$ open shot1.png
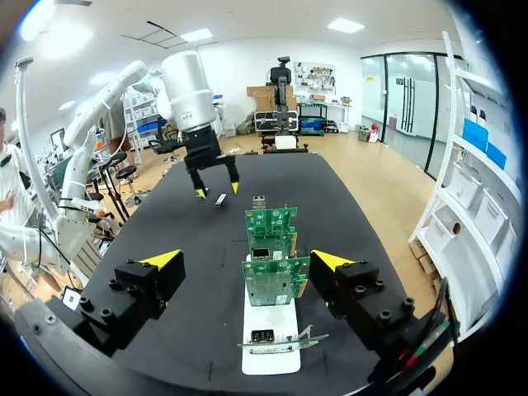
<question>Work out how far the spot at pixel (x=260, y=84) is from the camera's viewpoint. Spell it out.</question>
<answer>three hundred forty-five centimetres</answer>
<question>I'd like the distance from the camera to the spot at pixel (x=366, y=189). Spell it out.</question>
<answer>one hundred seventy-two centimetres</answer>
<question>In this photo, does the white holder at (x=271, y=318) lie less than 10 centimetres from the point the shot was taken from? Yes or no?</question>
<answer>no</answer>
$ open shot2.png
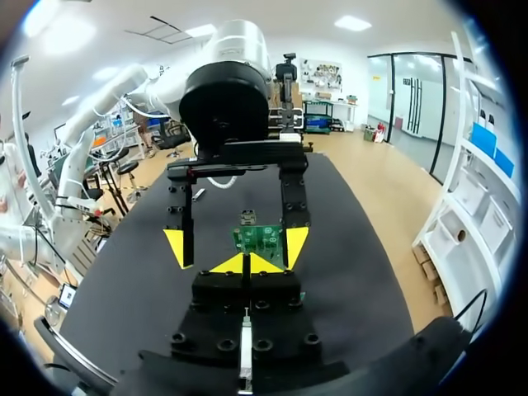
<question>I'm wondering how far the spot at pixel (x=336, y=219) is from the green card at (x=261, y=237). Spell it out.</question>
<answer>twenty-six centimetres</answer>
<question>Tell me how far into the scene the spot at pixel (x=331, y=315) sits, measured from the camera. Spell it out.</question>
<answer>twenty centimetres</answer>
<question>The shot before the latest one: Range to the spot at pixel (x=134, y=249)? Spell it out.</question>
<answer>thirty-four centimetres</answer>
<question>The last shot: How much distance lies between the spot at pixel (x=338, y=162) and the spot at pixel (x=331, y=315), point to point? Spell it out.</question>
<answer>two hundred forty-two centimetres</answer>
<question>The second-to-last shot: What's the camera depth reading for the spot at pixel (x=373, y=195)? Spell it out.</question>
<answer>one hundred sixty-three centimetres</answer>
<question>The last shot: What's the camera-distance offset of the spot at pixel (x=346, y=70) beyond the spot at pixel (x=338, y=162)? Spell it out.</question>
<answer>seventy-three centimetres</answer>
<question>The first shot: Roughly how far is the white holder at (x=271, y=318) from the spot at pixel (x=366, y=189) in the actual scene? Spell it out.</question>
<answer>two hundred one centimetres</answer>
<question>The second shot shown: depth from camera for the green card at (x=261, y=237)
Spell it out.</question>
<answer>eighteen centimetres</answer>
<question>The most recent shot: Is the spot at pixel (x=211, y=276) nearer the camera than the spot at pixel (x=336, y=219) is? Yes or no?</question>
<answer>yes</answer>
